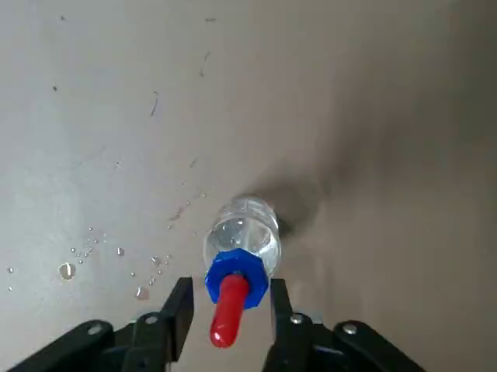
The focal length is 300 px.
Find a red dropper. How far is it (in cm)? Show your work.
Location: (235, 288)
Opposite edges: (216, 307), (241, 314)
Size in pixels = √((241 - 216)² + (314 - 307)²) = 26 px
Real size ≈ 1.3 cm
Distance from the camera = focal length × real size / size in pixels = 300 × 1.3 / 26 = 15.0 cm
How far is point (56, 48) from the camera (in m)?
0.246
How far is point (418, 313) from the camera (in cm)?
28.9
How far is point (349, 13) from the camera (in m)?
0.236
